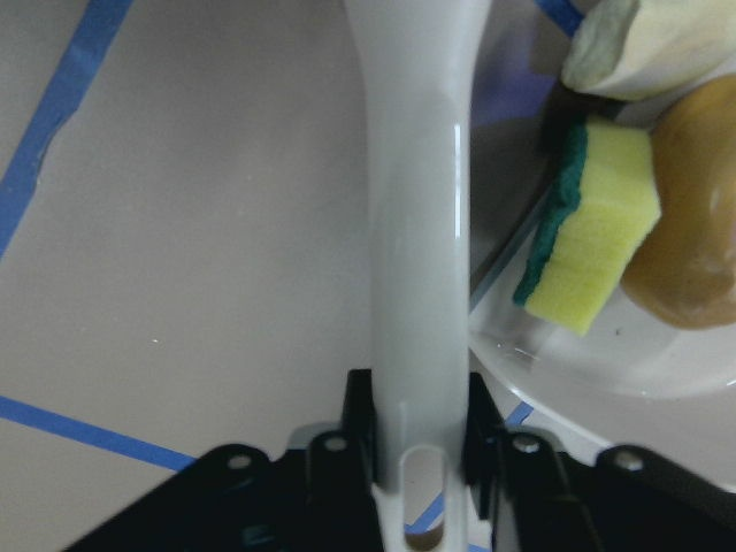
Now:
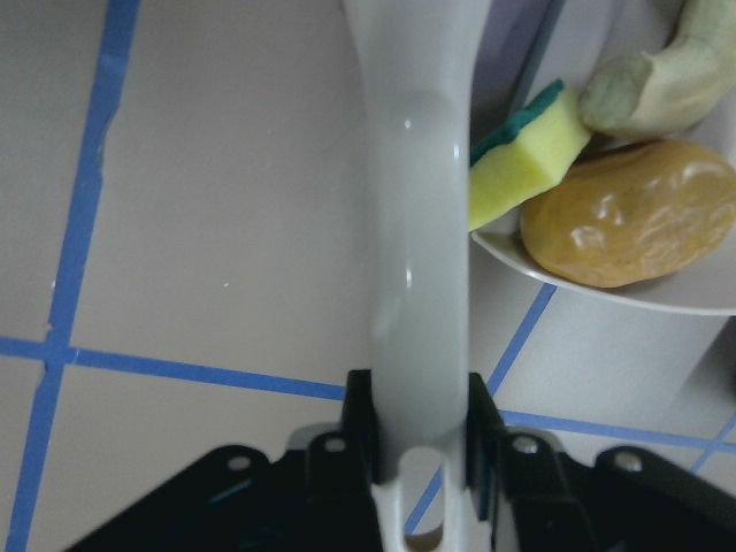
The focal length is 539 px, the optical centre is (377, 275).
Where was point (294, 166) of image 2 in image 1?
[271, 222]
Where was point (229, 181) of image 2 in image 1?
[190, 223]
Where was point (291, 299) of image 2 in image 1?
[232, 372]
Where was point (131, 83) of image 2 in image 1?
[100, 86]
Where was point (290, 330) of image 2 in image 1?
[222, 408]
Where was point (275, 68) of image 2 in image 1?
[274, 109]
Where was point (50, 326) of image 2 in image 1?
out of view
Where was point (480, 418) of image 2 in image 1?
on the gripper
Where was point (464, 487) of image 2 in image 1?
moved
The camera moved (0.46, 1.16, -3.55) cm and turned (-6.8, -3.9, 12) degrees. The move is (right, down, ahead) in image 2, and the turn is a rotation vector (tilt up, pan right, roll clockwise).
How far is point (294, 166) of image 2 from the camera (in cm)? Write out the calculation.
Match in image 1: (271, 222)
Lens distortion: small
Without the rotation = (271, 222) rotated by (6.8, 3.9, -12) degrees = (292, 178)
Disparity in y = 178 - 166 = 12 px
Pixels from centre = 178 - 275 = -97 px
Depth = (focal length · move down - pixels from centre · move ahead) / disparity = (539 · 1.16 - (-97) · (-3.55)) / 12 = (625.24 - 344.35) / 12 = 280.89 / 12 = 23.4 cm
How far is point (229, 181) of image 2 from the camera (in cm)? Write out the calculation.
Match in image 1: (190, 223)
Lens distortion: small
Without the rotation = (190, 223) rotated by (6.8, 3.9, -12) degrees = (214, 196)
Disparity in x = 214 - 229 = -15 px
Pixels from centre = 214 - 377 = -163 px
Depth = (focal length · move right - pixels from centre · move ahead) / disparity = (539 · 0.46 - (-163) · (-3.55)) / (-15) = (247.94 - 578.65) / (-15) = -330.71 / (-15) = 22.0 cm
